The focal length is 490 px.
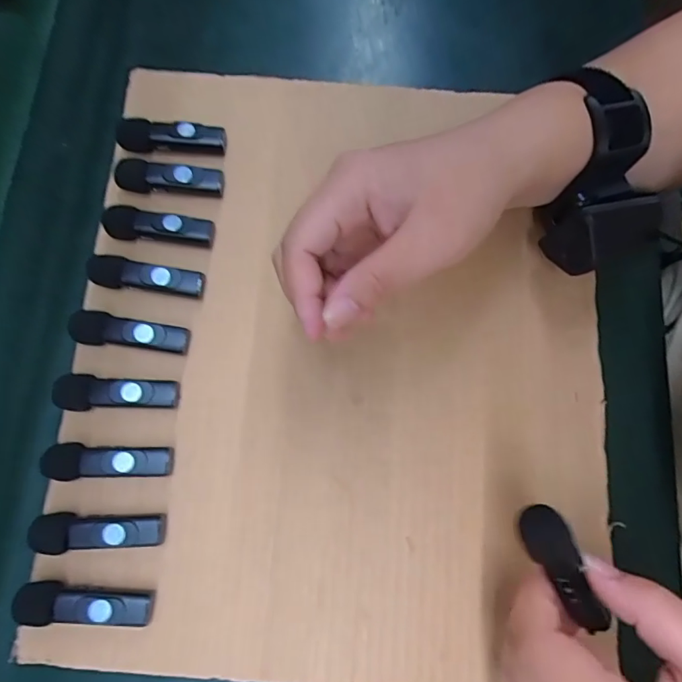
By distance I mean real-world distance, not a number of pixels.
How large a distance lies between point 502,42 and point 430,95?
5.13 inches

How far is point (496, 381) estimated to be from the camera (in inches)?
10.88

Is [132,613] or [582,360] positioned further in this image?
[582,360]

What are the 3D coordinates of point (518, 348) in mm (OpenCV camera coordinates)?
(102, 4, 281)

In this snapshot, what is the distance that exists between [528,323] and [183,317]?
0.657ft

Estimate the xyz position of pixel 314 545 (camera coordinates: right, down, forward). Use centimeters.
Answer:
(-1.4, 10.8, 26.0)

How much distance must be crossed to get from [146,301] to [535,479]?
24.0cm

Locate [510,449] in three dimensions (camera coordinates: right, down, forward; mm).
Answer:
(93, 60, 269)

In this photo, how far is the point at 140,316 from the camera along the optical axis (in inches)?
11.16

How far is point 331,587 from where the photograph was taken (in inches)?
10.04

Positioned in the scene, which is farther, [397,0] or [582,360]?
[397,0]

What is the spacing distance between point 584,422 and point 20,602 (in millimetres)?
304

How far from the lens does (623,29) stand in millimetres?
410

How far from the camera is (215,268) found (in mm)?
293

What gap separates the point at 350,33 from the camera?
33.5cm

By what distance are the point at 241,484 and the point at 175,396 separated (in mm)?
60

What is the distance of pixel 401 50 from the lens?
33.0 cm

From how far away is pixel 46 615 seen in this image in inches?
9.30

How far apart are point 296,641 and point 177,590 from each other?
66 millimetres

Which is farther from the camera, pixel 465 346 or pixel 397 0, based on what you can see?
pixel 397 0

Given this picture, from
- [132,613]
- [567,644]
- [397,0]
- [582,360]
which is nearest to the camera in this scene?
[567,644]

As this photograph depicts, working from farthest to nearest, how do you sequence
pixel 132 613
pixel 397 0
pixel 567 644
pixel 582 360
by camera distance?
pixel 397 0 → pixel 582 360 → pixel 132 613 → pixel 567 644

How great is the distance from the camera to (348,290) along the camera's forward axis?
0.21 meters
